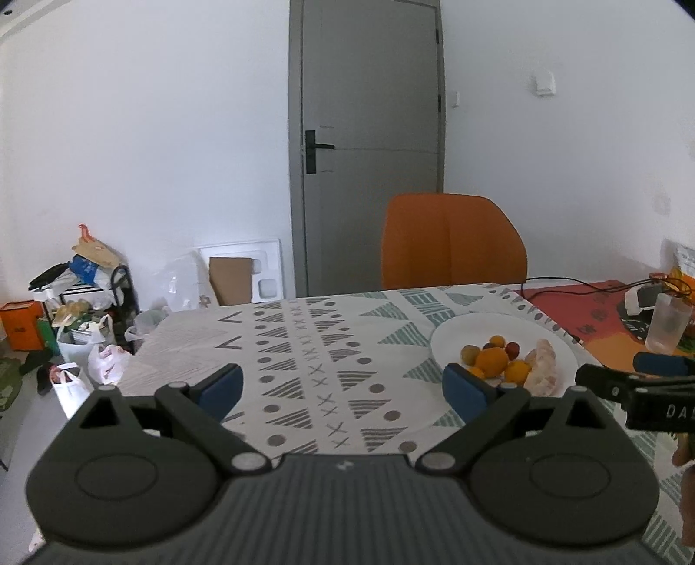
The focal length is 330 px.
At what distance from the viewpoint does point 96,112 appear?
1.212m

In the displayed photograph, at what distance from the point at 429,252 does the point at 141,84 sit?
172.3cm

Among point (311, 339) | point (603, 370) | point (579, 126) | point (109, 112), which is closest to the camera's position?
point (603, 370)

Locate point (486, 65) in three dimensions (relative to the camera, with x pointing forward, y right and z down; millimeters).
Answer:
(1147, 667, -1061)

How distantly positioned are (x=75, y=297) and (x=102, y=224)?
0.464m

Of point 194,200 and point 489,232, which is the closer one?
point 489,232

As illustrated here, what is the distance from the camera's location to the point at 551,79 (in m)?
0.802

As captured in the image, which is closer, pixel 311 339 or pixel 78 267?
pixel 311 339

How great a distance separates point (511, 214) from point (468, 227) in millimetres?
508

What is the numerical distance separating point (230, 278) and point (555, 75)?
5.889 ft

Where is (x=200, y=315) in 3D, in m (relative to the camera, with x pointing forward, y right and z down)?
(0.539, -0.258, 0.044)

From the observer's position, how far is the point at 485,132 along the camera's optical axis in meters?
1.297

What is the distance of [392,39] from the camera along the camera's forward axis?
4.573 ft

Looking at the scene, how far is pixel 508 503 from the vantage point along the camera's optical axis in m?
0.043

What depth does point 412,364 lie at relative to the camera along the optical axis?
1.330ft

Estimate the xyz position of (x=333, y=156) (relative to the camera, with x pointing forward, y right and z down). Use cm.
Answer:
(160.6, -6.1, -70.6)

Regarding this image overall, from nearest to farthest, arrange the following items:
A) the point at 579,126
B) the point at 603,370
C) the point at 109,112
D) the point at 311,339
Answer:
the point at 603,370, the point at 311,339, the point at 579,126, the point at 109,112

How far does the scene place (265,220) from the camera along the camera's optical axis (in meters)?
1.675

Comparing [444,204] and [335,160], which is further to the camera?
[335,160]

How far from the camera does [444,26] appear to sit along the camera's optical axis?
136.1 centimetres

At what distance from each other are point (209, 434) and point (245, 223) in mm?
1713

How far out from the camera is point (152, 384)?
0.358 m

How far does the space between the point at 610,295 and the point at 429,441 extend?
675mm
